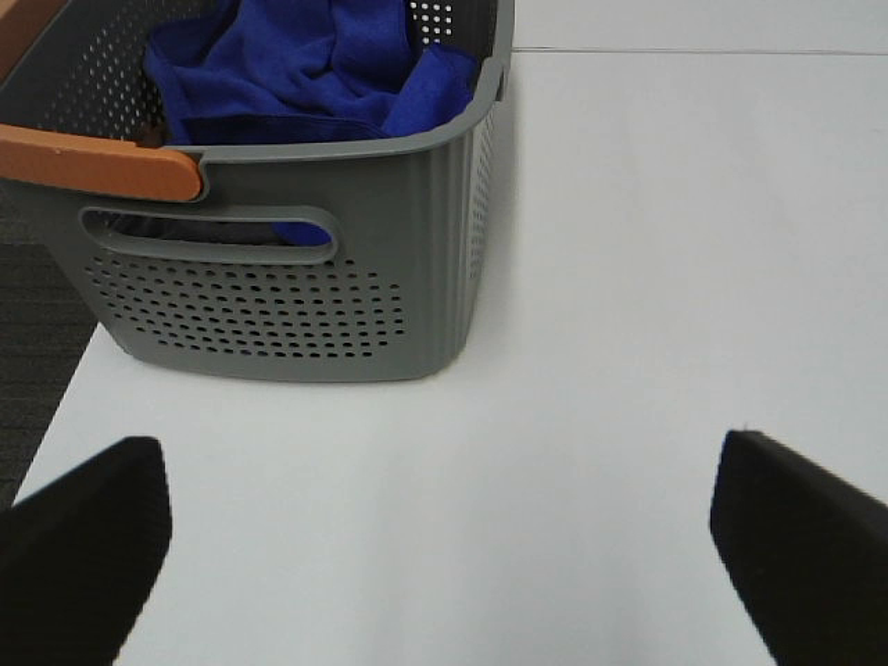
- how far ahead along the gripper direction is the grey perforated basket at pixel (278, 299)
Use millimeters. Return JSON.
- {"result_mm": 235}
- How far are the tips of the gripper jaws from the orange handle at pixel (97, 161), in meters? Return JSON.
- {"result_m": 0.232}
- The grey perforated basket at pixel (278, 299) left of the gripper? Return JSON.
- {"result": true}
